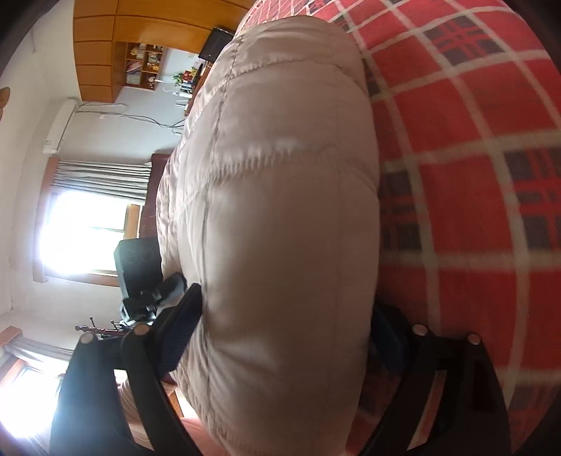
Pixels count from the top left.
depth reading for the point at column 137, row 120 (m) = 2.3
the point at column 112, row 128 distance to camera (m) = 2.1
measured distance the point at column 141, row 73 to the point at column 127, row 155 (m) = 1.3
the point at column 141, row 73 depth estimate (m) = 2.0
